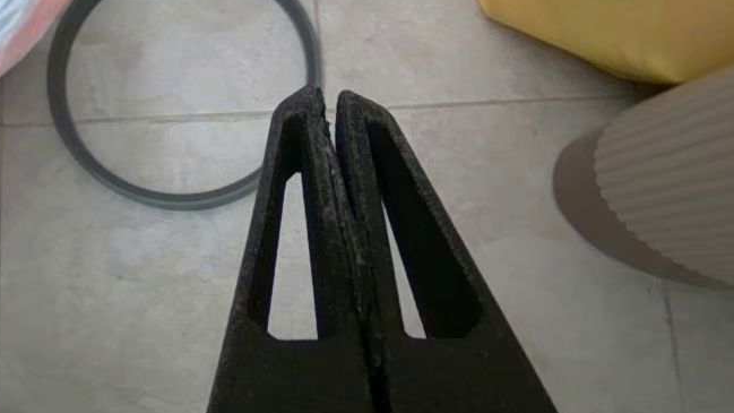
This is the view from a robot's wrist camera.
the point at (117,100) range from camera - 0.64 meters
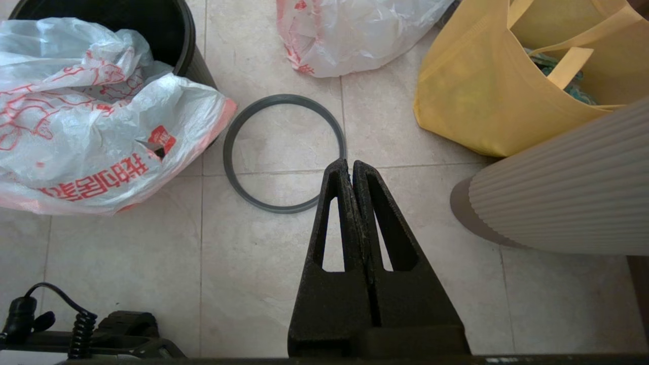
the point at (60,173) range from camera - 0.42 meters
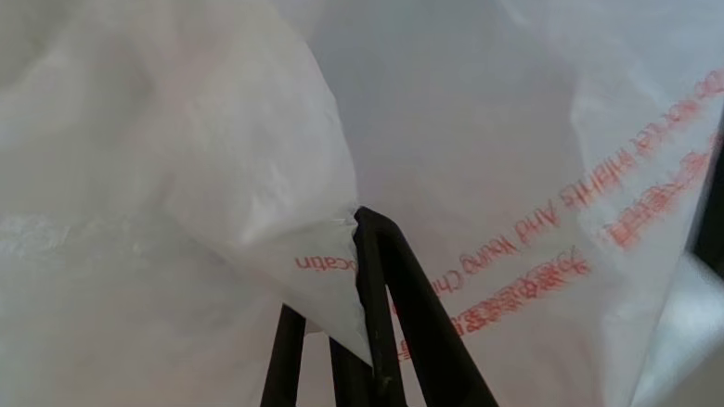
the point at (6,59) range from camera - 0.37 meters
